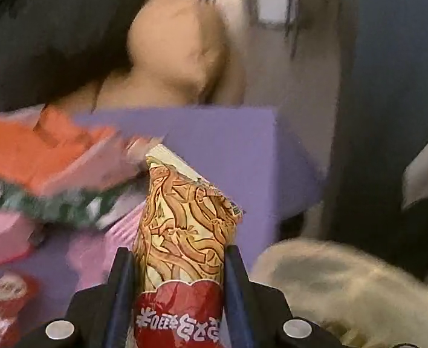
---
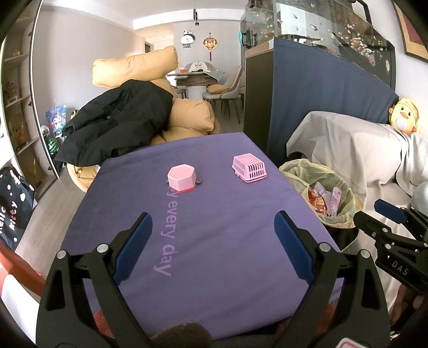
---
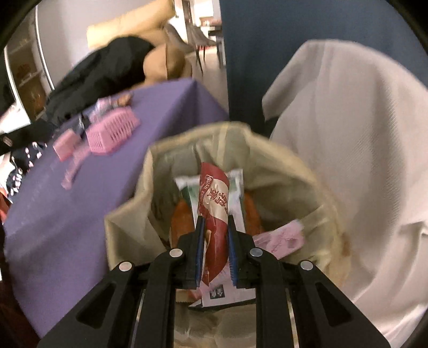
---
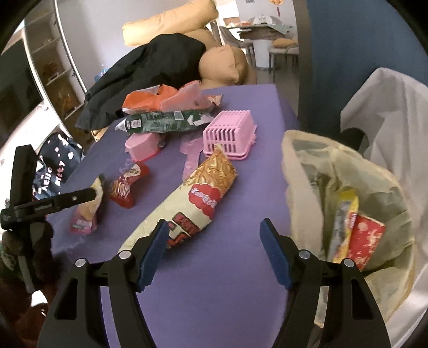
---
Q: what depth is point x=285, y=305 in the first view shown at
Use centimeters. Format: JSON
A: {"result_cm": 9.7}
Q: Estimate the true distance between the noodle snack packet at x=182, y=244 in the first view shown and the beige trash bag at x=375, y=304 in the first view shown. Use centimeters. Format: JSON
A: {"result_cm": 19.8}
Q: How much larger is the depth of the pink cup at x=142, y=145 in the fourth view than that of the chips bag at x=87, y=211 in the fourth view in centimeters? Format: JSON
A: {"result_cm": 5.9}
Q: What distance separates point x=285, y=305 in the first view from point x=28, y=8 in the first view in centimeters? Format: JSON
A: {"result_cm": 80.9}
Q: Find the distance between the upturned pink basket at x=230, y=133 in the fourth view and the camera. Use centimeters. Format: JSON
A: {"result_cm": 18.8}
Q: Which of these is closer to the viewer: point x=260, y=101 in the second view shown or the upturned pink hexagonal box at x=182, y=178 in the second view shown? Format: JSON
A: {"result": "upturned pink hexagonal box at x=182, y=178 in the second view shown"}
